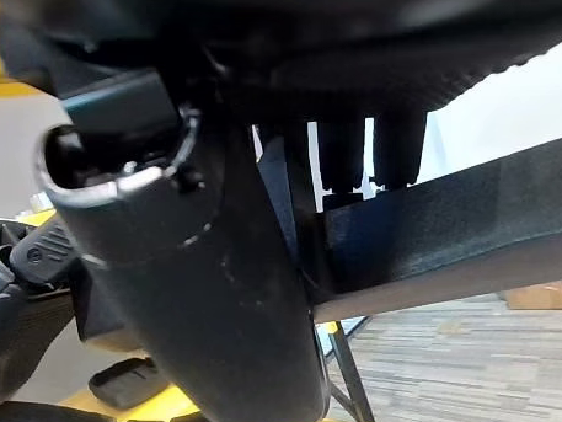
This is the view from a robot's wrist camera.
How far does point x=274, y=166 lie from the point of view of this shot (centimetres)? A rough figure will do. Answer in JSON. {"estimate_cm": 11}
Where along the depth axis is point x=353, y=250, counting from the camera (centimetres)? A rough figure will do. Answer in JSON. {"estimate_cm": 9}
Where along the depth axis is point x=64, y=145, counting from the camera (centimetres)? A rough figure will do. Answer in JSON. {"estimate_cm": 6}
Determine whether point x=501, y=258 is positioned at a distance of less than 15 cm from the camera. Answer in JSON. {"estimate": true}
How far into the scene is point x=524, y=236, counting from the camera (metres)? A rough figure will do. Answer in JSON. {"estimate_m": 0.07}
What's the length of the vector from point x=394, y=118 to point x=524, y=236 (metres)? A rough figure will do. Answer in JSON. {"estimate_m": 0.04}
